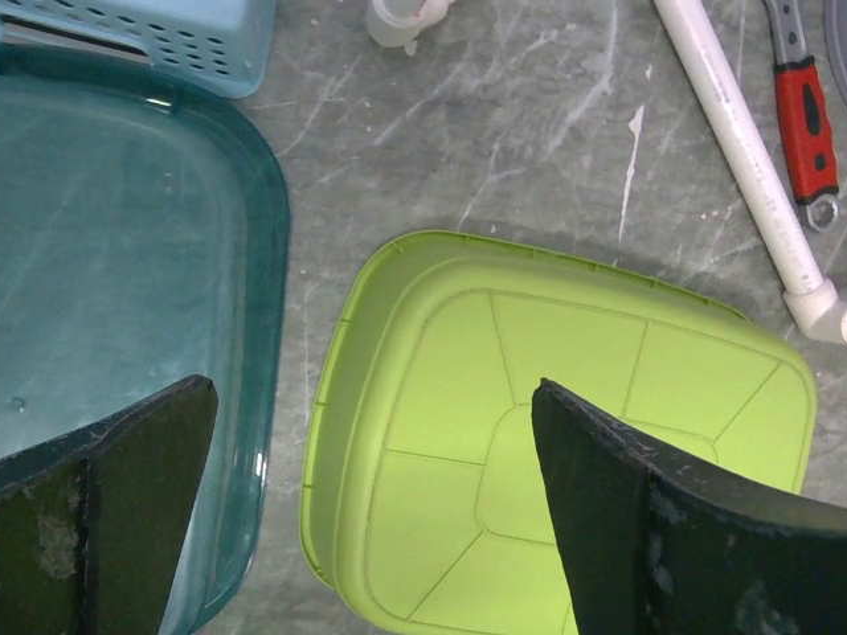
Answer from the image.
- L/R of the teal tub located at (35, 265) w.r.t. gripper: left
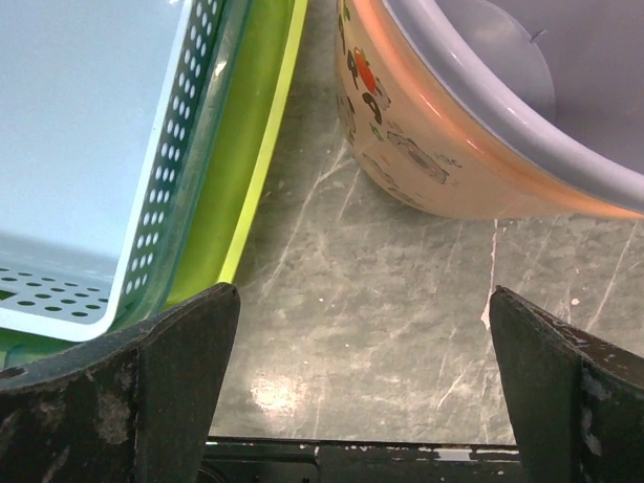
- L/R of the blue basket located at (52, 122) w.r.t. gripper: left
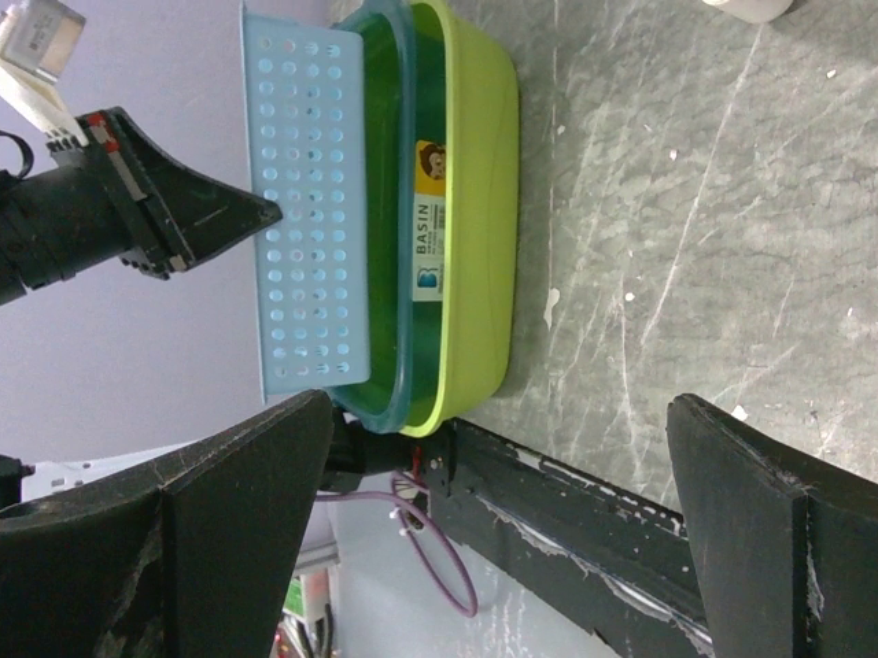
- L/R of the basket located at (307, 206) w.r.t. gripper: left
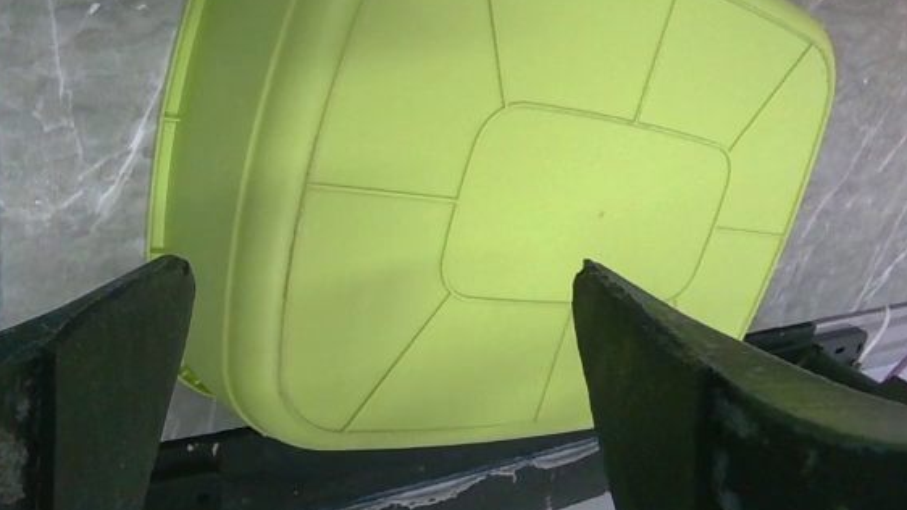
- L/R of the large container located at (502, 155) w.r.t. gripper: right
